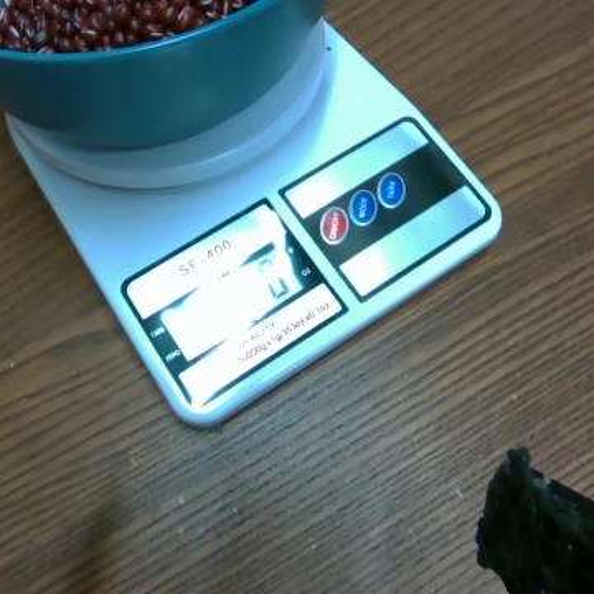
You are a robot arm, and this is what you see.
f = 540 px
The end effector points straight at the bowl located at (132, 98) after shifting 3.2 centimeters to the left and 5.6 centimeters up.
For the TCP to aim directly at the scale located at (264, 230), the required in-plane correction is 1.0 centimeters to the right and 0.4 centimeters up.
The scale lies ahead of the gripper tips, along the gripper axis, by 13.1 centimeters.
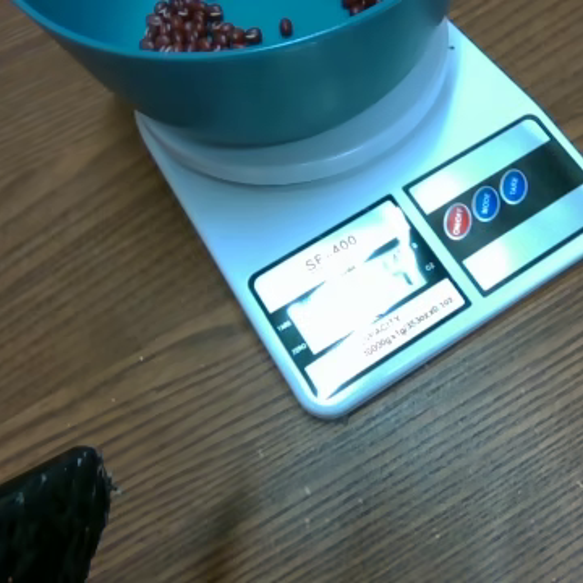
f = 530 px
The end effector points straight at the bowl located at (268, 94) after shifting 2.9 centimeters to the left and 5.6 centimeters up.
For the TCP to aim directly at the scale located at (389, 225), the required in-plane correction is 1.0 centimeters to the right and 0.4 centimeters up.
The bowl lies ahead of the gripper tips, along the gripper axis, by 10.0 centimeters.
